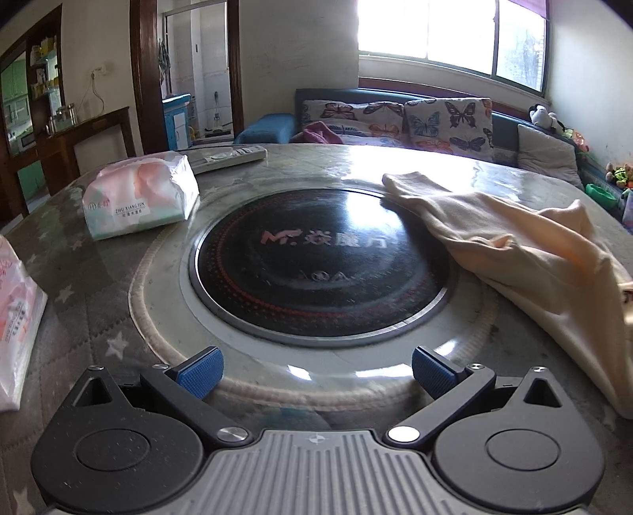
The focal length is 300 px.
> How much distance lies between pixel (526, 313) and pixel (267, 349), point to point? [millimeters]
Approximately 182 mm.
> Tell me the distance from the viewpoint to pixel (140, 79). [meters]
The depth is 1.469 m.
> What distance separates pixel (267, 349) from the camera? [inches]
I'd estimate 6.6 in.
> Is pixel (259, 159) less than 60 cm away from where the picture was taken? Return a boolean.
true
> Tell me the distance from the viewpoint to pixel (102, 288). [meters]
I'd say 0.201 m.
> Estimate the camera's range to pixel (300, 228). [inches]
Estimated at 10.7 in.
